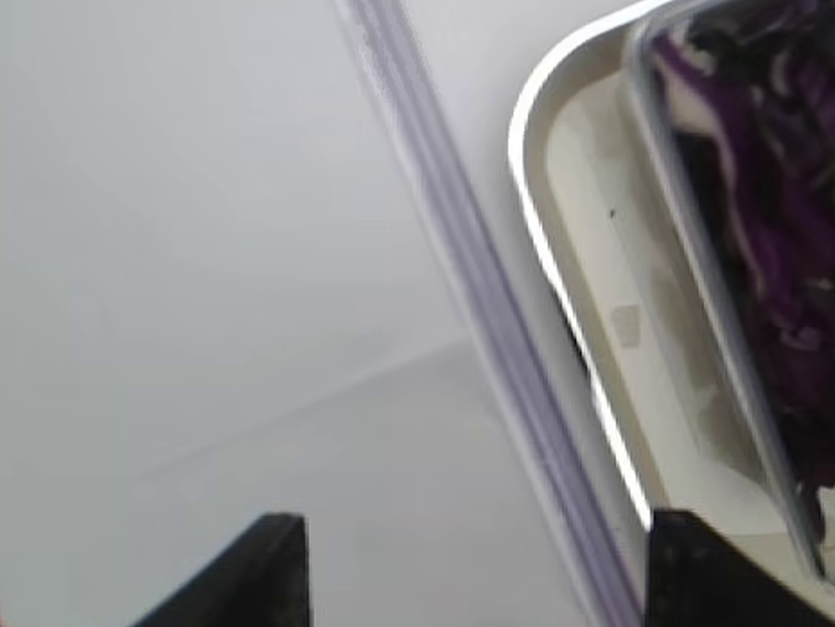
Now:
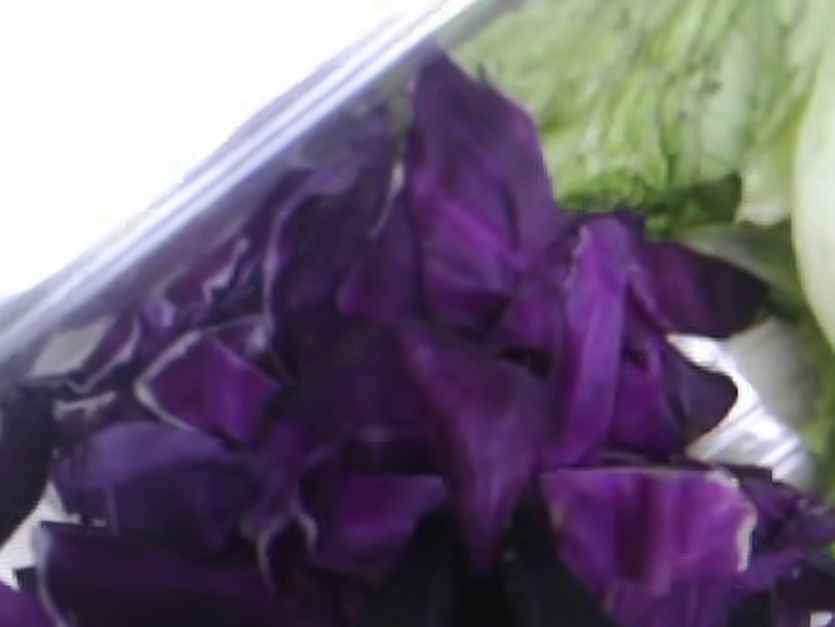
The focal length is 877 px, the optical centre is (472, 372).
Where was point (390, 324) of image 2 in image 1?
out of view
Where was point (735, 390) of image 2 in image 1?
out of view
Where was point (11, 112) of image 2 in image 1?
out of view
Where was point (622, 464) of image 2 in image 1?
out of view
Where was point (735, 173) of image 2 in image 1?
out of view
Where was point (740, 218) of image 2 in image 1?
out of view
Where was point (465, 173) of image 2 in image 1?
out of view
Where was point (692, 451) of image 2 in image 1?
out of view
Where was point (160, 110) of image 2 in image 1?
out of view
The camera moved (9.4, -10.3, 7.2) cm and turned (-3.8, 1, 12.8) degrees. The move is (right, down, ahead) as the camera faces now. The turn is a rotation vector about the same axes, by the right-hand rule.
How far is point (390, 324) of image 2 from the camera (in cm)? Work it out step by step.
Same point in image 1: out of view, so can't triangulate
Depth by eye ~ 12.5 cm
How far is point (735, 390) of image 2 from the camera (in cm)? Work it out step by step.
Same point in image 1: out of view, so can't triangulate
Depth by eye ~ 15.0 cm
